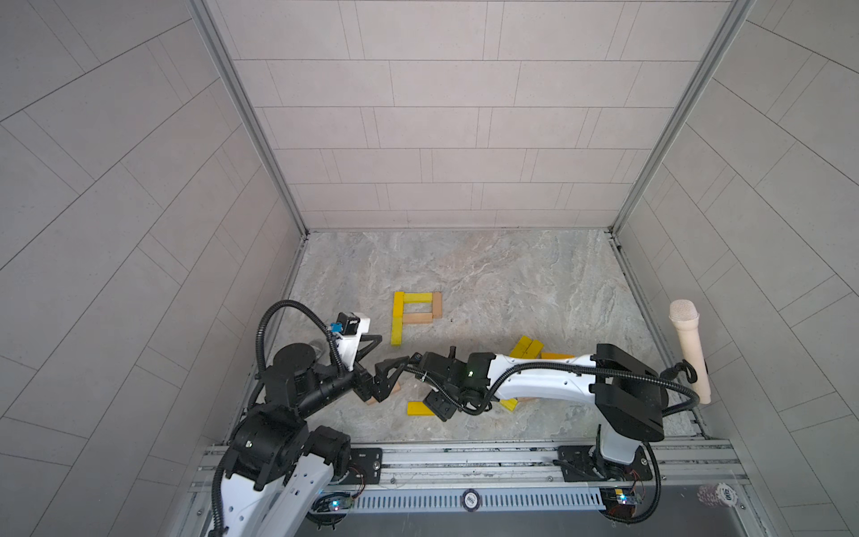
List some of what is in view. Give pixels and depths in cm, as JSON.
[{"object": "yellow block", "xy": [397, 296], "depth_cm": 102.5}, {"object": "natural wood block", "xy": [438, 295], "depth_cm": 103.0}, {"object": "natural wood block upright", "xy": [412, 317], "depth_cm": 98.6}, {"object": "yellow block", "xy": [408, 297], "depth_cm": 104.1}]
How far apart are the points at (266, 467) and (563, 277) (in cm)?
93.4
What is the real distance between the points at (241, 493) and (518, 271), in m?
0.891
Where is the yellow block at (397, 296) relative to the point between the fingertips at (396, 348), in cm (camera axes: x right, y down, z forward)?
-5.4, -5.3, 39.0
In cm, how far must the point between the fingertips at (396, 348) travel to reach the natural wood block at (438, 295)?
40.5
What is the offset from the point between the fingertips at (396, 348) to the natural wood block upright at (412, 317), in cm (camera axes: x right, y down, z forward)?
-0.6, 0.5, 35.2
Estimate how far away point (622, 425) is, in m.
0.460
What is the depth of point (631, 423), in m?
0.445
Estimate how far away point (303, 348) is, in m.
0.489
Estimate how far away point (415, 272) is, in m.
1.108
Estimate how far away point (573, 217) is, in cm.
123.5
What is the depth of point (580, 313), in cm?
100.8
